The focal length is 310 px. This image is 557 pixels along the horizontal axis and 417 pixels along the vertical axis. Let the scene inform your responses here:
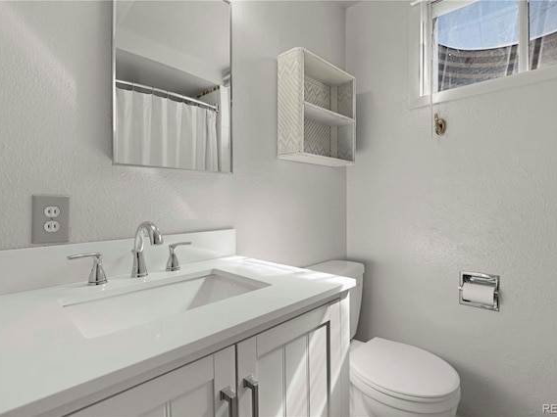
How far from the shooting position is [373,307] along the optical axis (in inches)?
72.0

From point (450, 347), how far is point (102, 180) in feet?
5.66

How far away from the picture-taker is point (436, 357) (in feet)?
4.38

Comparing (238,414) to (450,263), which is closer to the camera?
(238,414)

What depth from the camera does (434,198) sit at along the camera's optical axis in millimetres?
1577

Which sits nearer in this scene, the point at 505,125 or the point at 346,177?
the point at 505,125

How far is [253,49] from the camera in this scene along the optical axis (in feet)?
4.65

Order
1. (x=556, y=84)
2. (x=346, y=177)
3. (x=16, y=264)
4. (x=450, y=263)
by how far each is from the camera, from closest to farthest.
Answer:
(x=16, y=264)
(x=556, y=84)
(x=450, y=263)
(x=346, y=177)

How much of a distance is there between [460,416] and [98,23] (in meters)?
2.24

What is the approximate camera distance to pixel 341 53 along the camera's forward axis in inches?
76.4

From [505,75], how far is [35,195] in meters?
1.91

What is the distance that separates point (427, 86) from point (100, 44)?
1514mm

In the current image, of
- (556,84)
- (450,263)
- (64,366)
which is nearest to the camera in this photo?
(64,366)

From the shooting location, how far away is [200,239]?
118cm

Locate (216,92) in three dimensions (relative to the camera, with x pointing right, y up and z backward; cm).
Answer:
(-25, 46, -124)

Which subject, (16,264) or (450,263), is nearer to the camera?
(16,264)

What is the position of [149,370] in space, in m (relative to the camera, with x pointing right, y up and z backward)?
(-0.21, -0.27, -0.52)

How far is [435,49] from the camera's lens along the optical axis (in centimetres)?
165

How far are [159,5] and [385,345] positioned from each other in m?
1.69

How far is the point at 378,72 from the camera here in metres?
1.80

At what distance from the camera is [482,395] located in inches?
56.3

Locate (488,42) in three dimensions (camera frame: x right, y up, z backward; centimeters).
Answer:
(105, 83, -149)

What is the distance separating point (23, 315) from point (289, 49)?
1537 mm
